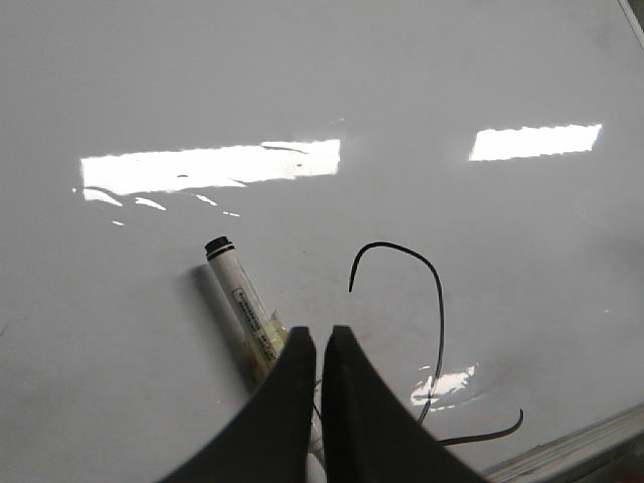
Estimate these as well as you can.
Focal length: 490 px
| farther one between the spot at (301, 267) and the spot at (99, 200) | the spot at (301, 267) |
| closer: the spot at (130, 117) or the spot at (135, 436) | the spot at (135, 436) |
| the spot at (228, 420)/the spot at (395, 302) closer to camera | the spot at (228, 420) |
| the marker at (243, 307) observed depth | 24.9 cm |
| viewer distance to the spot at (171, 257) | 25.1 cm |
